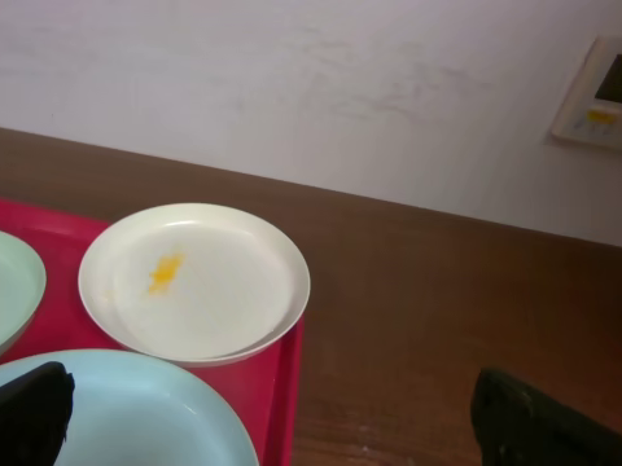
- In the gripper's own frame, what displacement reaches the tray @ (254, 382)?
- Left: 1.2 centimeters, down: 14.8 centimeters and forward: 15.2 centimeters
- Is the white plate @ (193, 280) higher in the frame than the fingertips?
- Yes
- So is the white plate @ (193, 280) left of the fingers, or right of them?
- Left
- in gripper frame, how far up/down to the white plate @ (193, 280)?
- Down: 11.9 centimeters
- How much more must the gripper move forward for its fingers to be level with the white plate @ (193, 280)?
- 24.2 centimeters
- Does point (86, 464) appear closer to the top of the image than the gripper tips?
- No
